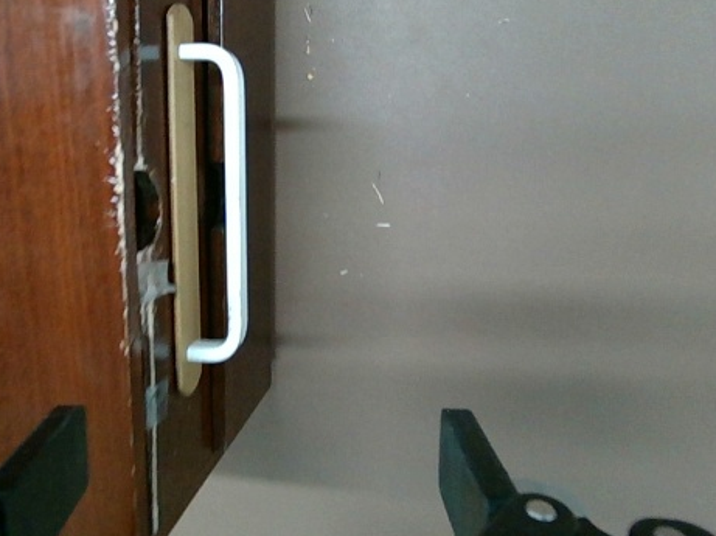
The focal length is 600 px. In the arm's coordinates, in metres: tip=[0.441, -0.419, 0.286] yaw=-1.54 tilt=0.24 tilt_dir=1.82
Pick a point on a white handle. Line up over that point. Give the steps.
White handle: at (207, 350)
Going straight down, the gripper lands at: (380, 222)
Gap right in the image: about -0.073 m
Gap up in the image: about -0.040 m
Image right, in the arm's axes = (cos(yaw), sin(yaw)) = (cos(-1.54), sin(-1.54)) = (0.031, -1.000)
Image up, in the arm's axes = (-sin(yaw), cos(yaw)) = (1.000, 0.031)
Move = gap right * image right + gap up * image up = -0.073 * (0.031, -1.000) + (-0.040) * (1.000, 0.031) = (-0.042, 0.072) m
Goal = tip + move = (0.441, -0.419) + (-0.042, 0.072) = (0.399, -0.347) m
Distance to move = sqrt((-0.042)^2 + 0.072^2) = 0.083 m
Lined up before the move (within 0.02 m)? 0.083 >= 0.02, so no
